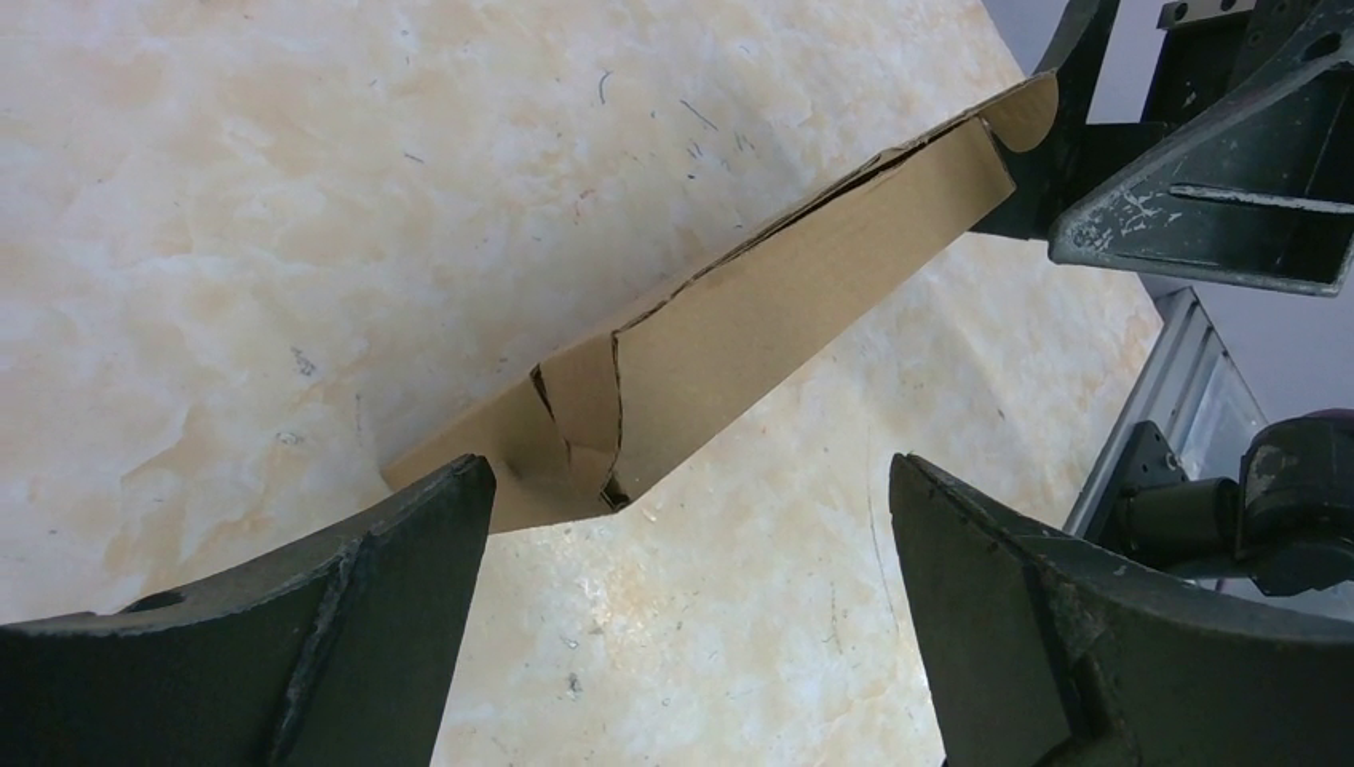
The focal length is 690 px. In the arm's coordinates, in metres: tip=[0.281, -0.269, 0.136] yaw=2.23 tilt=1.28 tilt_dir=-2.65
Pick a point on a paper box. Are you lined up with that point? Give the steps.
Paper box: at (628, 400)
Spot straight below the gripper: (519, 541)
Gap right in the image ~ -0.022 m (measured in the arm's xy plane; from this camera angle, the point appears right of the landing spot)
Gap up in the image ~ 0.009 m
Image right, in the arm's axes = (cos(yaw), sin(yaw)) = (cos(2.23), sin(2.23)) = (-0.612, 0.790)
Image up, in the arm's axes = (-sin(yaw), cos(yaw)) = (-0.790, -0.612)
Move = gap right * image right + gap up * image up = -0.022 * (-0.612, 0.790) + 0.009 * (-0.790, -0.612) = (0.006, -0.023) m
Target = tip + move = (0.281, -0.269) + (0.006, -0.023) = (0.287, -0.292) m
Distance to move = sqrt(0.006**2 + (-0.023)**2) = 0.024 m
Lined up (within 0.02 m)? 0.024 >= 0.02, so no
